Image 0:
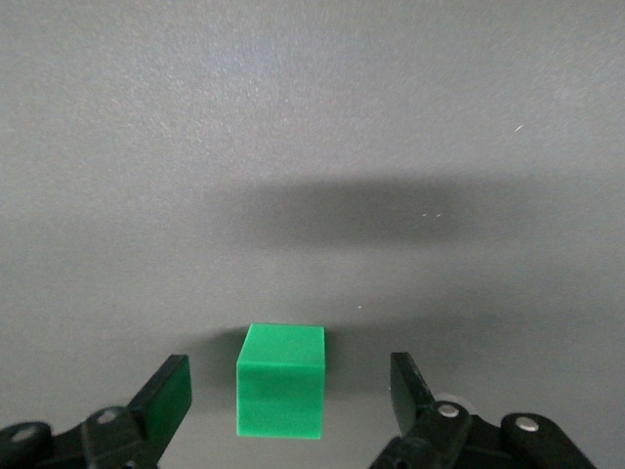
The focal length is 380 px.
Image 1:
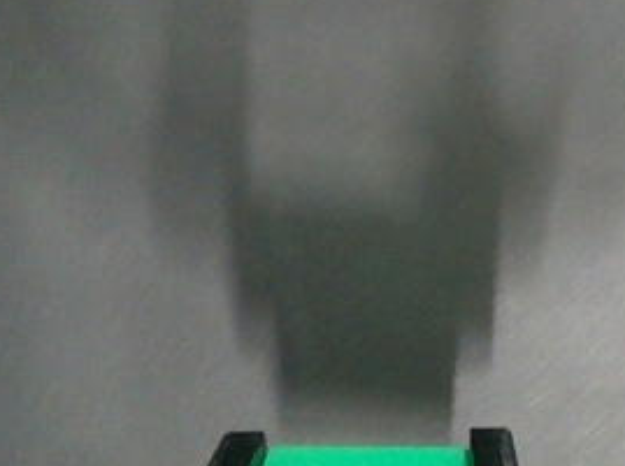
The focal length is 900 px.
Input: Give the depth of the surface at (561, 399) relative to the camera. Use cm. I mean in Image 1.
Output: About 17.7 cm
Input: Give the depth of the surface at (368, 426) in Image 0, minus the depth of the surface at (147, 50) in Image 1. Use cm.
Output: 2.7 cm
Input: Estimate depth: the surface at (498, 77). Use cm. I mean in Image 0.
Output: About 15.5 cm
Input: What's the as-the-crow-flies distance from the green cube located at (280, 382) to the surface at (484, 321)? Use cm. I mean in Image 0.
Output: About 10.0 cm
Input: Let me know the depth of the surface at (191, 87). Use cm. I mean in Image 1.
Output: About 16.7 cm
